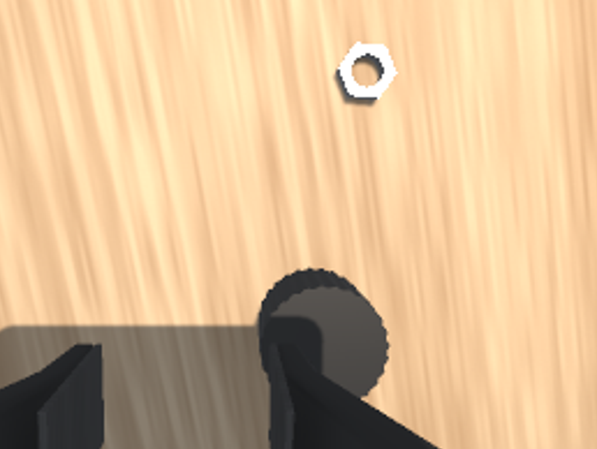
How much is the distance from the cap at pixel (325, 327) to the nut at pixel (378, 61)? 71 millimetres
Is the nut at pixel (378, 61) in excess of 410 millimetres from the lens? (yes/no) No
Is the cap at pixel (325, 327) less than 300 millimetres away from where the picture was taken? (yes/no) Yes
